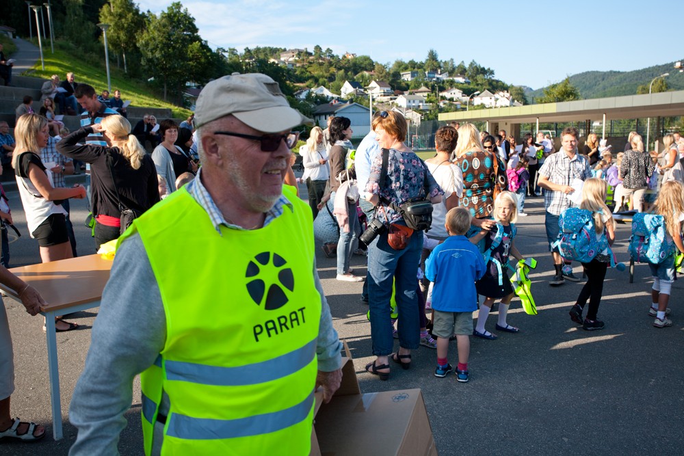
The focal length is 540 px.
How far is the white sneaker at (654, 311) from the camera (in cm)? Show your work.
Opposite edges: (648, 311), (669, 313)
Actual span across the line of sight: about 22.4 cm
Span in pixels = sqrt((669 - 648)^2 + (313 - 311)^2) = 21 px
Depth = focal length * actual span / span in pixels = 540 * 22.4 / 21 = 576.0 cm
